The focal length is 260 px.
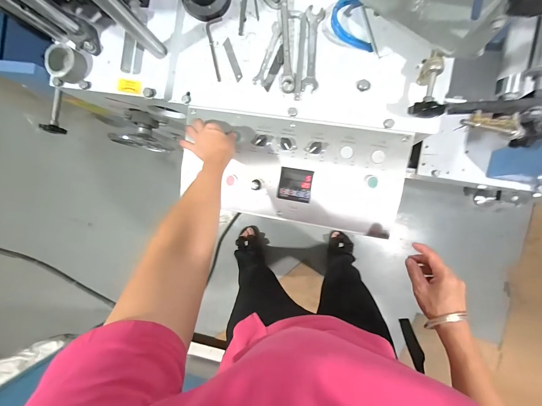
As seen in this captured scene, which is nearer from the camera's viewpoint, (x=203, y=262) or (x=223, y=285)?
(x=203, y=262)

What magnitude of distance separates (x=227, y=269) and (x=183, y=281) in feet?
3.513

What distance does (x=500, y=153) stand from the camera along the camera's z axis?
32.96 inches

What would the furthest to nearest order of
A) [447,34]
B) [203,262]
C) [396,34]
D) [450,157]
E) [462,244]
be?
[462,244] > [450,157] > [396,34] > [447,34] > [203,262]

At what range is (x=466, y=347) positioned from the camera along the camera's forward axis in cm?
35.0

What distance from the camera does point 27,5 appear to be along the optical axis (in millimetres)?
509

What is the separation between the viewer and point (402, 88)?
0.523 m

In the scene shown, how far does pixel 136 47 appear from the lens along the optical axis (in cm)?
58.8

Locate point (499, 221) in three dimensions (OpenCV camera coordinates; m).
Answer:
(0.978, 0.078, 1.100)

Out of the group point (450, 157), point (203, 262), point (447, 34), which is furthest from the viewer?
point (450, 157)

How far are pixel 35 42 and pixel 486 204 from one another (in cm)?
170.2

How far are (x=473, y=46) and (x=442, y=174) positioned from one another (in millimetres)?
567

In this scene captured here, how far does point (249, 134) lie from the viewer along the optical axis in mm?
576

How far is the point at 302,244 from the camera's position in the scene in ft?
4.117

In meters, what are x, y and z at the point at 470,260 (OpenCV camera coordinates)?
(0.922, 0.266, 1.191)

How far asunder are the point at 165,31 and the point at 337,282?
0.754 metres

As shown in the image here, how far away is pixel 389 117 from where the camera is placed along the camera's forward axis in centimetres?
52.4

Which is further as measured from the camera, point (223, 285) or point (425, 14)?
point (223, 285)

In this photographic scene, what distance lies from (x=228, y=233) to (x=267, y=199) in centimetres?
76.5

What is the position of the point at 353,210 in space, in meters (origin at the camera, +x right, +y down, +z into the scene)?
(0.184, 0.017, 0.574)

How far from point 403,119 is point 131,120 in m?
0.732

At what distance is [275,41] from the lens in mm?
552
